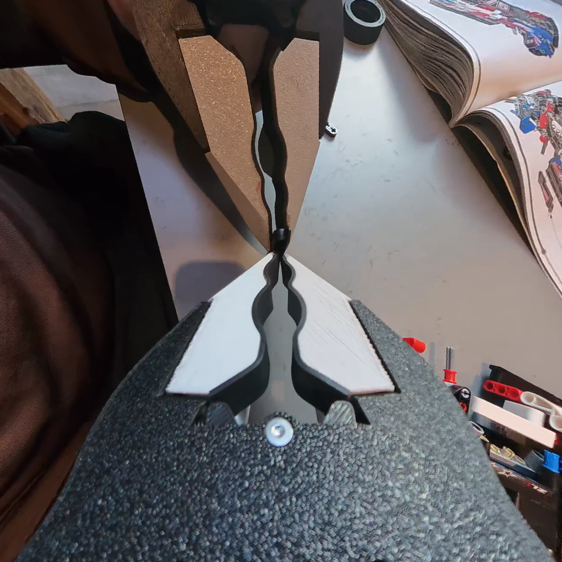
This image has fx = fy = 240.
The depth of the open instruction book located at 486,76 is 201 mm.
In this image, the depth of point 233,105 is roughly 109 mm.
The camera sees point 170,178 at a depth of 175 mm.
